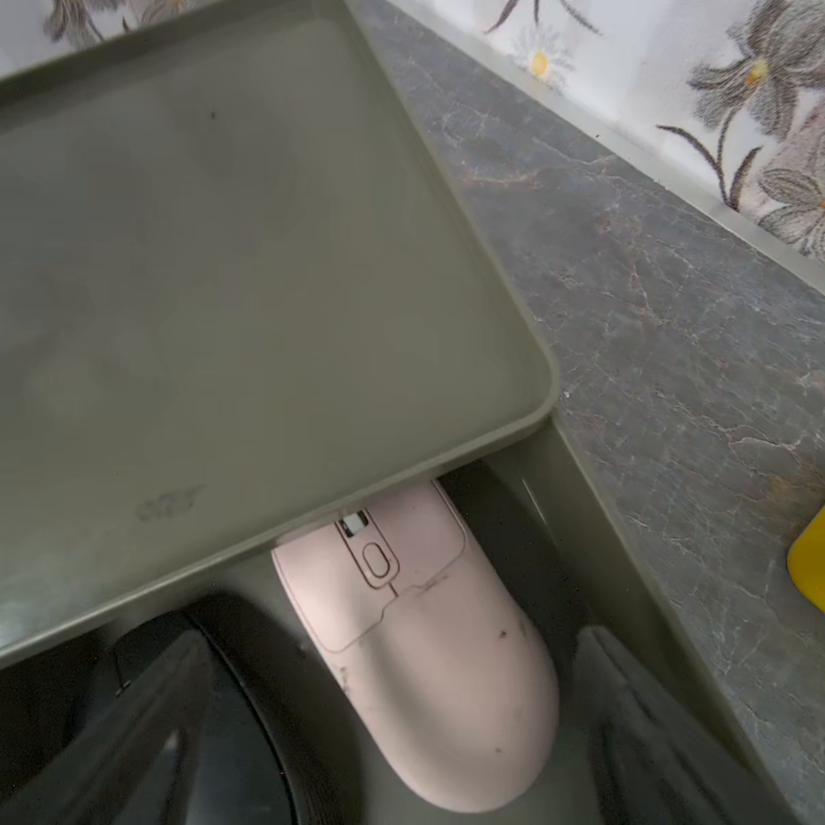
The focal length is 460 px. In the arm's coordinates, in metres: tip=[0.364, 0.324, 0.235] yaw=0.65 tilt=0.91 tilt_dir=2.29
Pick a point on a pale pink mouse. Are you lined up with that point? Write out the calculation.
Pale pink mouse: at (426, 642)
Going straight down, the gripper lands at: (395, 658)
Offset right in the image ~ 0.008 m
Offset up in the image ~ 0.004 m
Image right, in the arm's axes = (cos(yaw), sin(yaw)) = (cos(0.65), sin(0.65)) = (0.796, 0.605)
Image up, in the arm's axes = (-sin(yaw), cos(yaw)) = (-0.605, 0.796)
Move = offset right * image right + offset up * image up = 0.008 * (0.796, 0.605) + 0.004 * (-0.605, 0.796) = (0.004, 0.008) m
New position = tip + move = (0.364, 0.324) + (0.004, 0.008) = (0.368, 0.332) m
Distance to move = sqrt(0.004**2 + 0.008**2) = 0.009 m
Lined up (within 0.02 m)? 0.009 < 0.02, so yes
